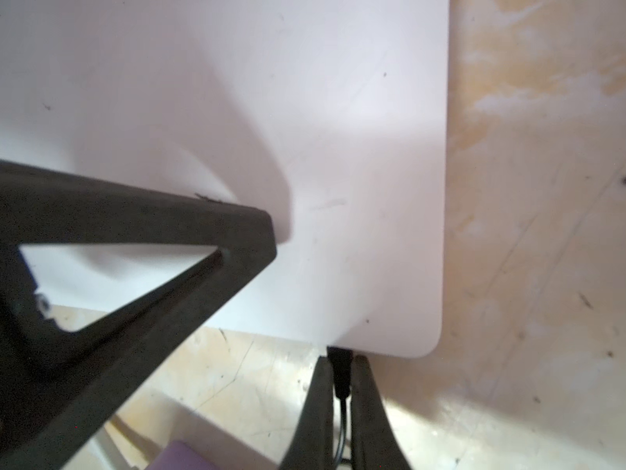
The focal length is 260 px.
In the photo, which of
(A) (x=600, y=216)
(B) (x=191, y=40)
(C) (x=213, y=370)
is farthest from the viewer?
(C) (x=213, y=370)

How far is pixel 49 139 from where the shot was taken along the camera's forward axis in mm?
126

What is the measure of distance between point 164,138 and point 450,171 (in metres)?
0.104

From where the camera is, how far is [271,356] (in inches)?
4.58

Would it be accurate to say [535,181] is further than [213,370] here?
No

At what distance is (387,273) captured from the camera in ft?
0.261

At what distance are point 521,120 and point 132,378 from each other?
4.89 inches

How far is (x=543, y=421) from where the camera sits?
8.0 cm

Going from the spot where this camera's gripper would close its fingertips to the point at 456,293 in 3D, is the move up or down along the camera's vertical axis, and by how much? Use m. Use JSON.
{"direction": "up", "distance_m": 0.031}

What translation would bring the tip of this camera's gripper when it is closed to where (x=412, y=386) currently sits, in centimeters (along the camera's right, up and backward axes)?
(2.7, -0.3, 0.0)

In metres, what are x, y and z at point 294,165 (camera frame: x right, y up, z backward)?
(-0.006, 0.021, -0.087)

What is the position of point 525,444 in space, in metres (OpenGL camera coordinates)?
(0.072, -0.066, -0.083)

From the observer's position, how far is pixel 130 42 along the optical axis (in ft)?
0.344

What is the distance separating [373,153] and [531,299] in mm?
67

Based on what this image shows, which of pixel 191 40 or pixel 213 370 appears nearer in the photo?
pixel 191 40

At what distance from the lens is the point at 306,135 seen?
0.278 feet

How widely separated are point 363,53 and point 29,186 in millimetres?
81

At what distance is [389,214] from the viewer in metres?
0.078

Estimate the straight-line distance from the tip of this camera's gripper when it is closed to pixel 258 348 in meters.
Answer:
0.041

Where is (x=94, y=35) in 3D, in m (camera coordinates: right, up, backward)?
(-0.085, 0.073, -0.111)

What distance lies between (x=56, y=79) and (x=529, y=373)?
21.1 centimetres

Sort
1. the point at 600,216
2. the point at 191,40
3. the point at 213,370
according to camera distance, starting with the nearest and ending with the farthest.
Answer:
the point at 600,216 < the point at 191,40 < the point at 213,370

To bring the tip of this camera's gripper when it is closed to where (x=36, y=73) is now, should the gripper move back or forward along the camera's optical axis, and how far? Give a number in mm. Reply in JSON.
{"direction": "forward", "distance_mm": 30}

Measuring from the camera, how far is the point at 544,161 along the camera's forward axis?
7.3cm

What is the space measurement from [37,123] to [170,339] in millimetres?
124

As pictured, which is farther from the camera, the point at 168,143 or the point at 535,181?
the point at 168,143

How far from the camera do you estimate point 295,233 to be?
0.089m
